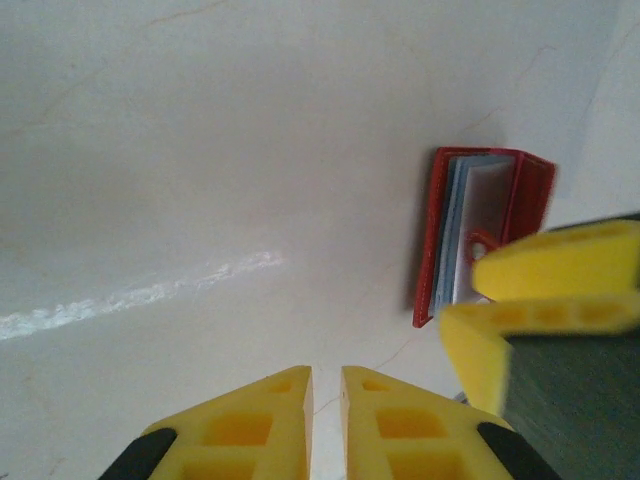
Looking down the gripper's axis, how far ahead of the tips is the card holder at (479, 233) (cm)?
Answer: 13.8
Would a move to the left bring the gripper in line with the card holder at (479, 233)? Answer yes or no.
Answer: No.
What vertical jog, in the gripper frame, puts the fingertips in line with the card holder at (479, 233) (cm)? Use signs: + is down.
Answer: 2.3
